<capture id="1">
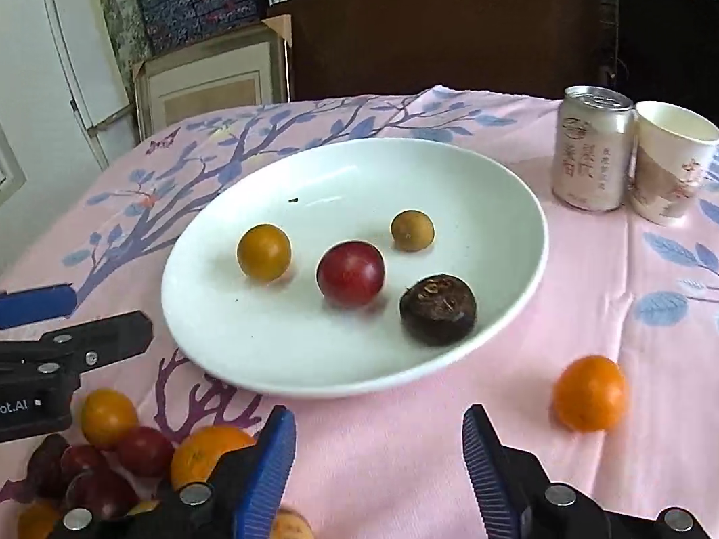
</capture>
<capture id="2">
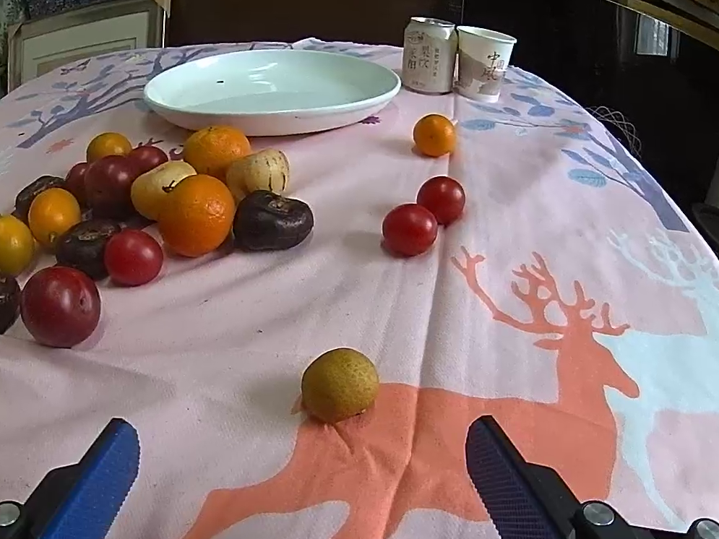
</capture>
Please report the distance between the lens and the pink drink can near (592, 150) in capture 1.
26.2 cm.

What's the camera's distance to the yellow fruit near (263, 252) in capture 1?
26.0 cm.

